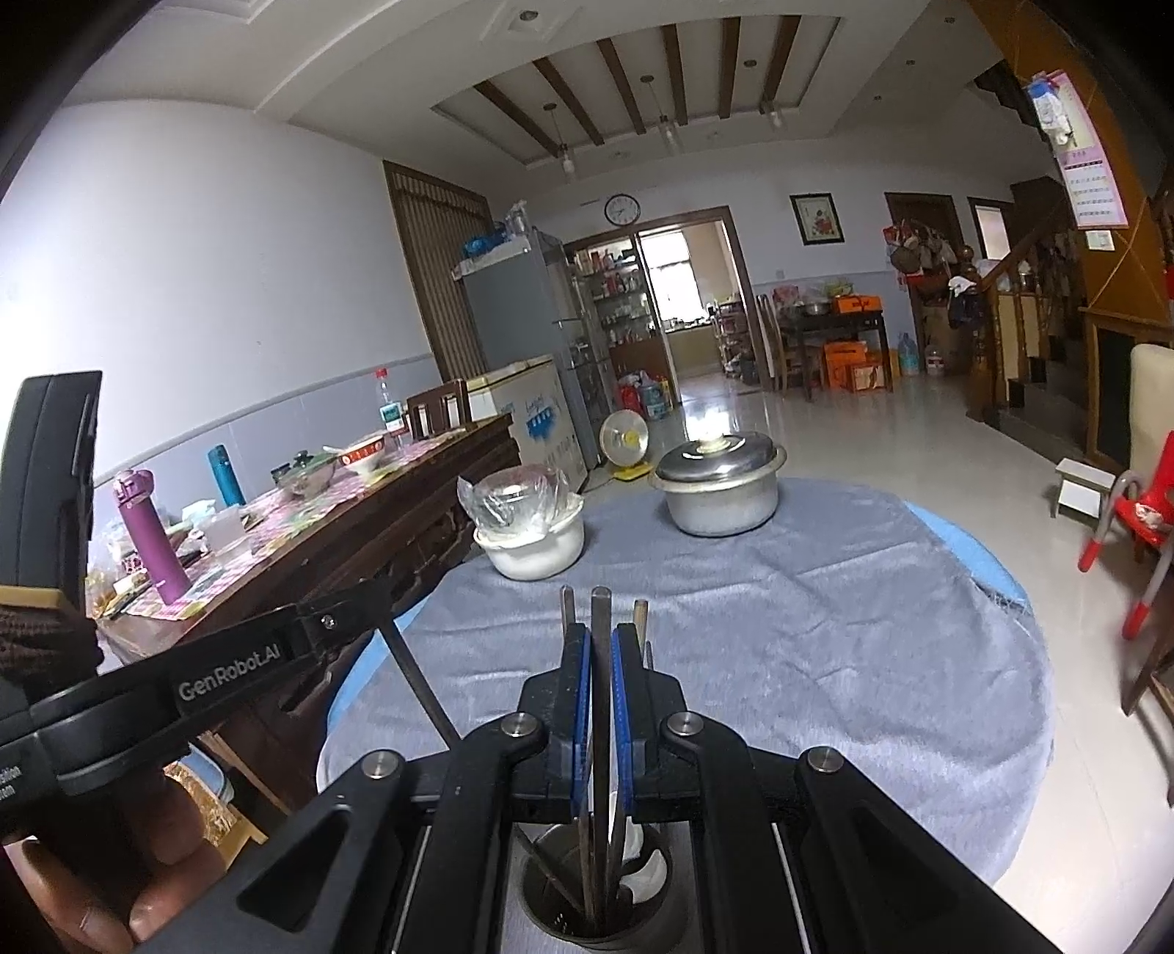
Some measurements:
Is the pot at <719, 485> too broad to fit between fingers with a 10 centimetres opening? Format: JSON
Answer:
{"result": true}
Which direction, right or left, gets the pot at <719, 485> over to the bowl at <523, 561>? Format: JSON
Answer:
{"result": "left"}
